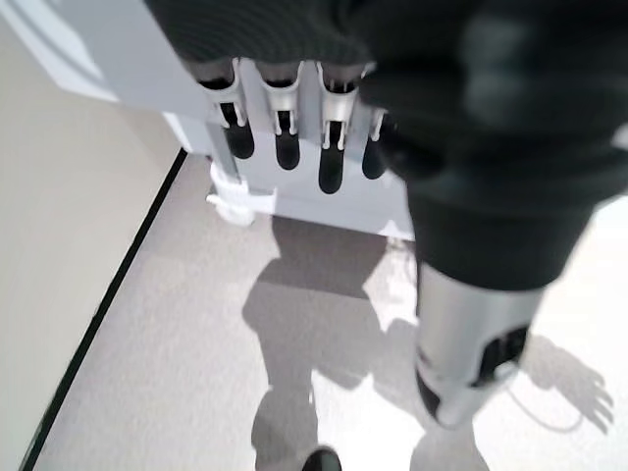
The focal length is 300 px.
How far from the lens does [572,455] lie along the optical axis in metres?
0.529

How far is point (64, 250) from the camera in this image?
1.707ft

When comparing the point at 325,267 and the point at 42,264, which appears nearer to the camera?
the point at 42,264

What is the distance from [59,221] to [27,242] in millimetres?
60

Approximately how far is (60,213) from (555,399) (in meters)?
0.930

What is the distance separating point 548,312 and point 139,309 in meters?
0.844

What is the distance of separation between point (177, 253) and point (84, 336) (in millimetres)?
227

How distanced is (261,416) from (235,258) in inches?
12.57

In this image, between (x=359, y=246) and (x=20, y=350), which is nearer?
(x=20, y=350)

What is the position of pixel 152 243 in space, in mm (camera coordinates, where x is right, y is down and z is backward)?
(-349, -35, -672)

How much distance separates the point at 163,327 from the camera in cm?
59.5

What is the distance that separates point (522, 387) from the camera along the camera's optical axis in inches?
22.70

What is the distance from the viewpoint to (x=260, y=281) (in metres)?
0.648

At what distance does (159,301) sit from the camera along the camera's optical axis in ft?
2.024

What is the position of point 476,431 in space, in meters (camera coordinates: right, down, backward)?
(0.295, 0.304, -0.541)

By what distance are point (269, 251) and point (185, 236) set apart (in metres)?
0.191

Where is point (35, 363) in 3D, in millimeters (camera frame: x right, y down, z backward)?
(-464, 176, -515)

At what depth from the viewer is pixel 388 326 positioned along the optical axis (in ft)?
2.038

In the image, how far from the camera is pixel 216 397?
1.794ft

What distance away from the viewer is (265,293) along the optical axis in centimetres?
63.6
